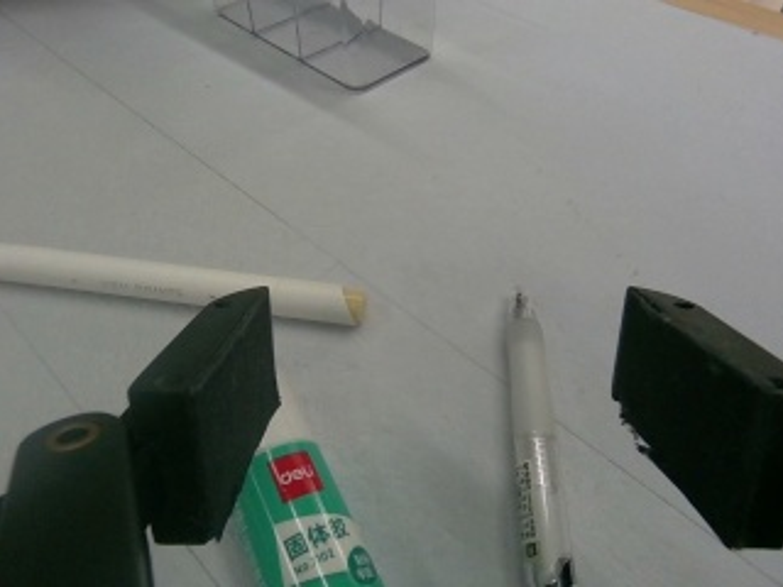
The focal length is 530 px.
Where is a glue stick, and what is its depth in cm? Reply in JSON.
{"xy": [311, 514], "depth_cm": 11.4}
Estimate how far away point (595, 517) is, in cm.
14.0
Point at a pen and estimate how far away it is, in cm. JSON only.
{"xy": [534, 414], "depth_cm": 14.8}
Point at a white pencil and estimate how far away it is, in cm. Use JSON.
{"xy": [143, 282], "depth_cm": 17.3}
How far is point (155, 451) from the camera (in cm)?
6.7
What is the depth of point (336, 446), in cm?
15.0
